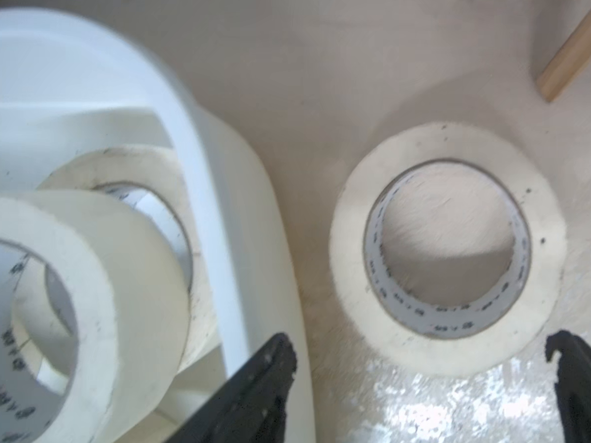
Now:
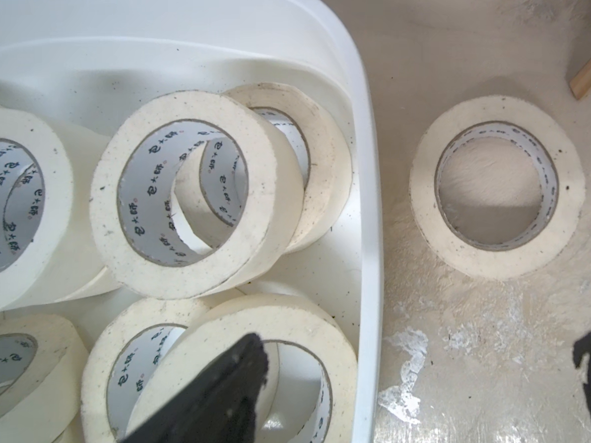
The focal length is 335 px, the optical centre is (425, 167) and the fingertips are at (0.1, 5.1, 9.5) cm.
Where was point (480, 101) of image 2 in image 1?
[413, 134]
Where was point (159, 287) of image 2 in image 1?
out of view
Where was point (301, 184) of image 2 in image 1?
[183, 285]
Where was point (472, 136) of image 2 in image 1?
[410, 178]
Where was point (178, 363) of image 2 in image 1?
out of view
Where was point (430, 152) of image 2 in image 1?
[354, 214]
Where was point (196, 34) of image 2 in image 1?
[1, 91]
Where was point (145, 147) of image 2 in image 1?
out of view
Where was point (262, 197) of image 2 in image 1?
[99, 343]
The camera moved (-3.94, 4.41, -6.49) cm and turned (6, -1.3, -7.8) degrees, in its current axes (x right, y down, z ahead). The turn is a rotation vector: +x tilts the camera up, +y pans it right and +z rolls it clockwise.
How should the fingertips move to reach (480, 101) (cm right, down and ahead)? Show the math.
In image 1: (413, 134)
Lens distortion: small
Without the rotation = (413, 134) rotated by (-6, 1.3, 7.8) degrees = (423, 168)
Disparity in y = 168 - 101 = 67 px
Pixels from centre = 168 - 167 = 1 px
Depth = (focal length · move down - pixels from centre · move ahead) / disparity = (335 · 4.41 - 1 · (-6.49)) / 67 = (1477.35 - (-6.49)) / 67 = 1483.84 / 67 = 22.1 cm
Right of the camera ≈ 3.7 cm
Down from the camera ≈ -4.1 cm
From the fingertips = (right, down, depth) - fingertips = (3.7, -4.1, 22.1) - (0.1, 5.1, 9.5) = (3.6, -9.2, 12.6) cm
Between the fingers? no
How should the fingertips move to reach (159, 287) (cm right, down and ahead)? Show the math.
In image 1: out of view, so can't triangulate
Estimated depth ≈ 18.8 cm
Right of the camera ≈ -15.0 cm
Down from the camera ≈ 6.3 cm
From the fingertips = (right, down, depth) - fingertips = (-15.0, 6.3, 18.8) - (0.1, 5.1, 9.5) = (-15.1, 1.2, 9.3) cm
Between the fingers? no
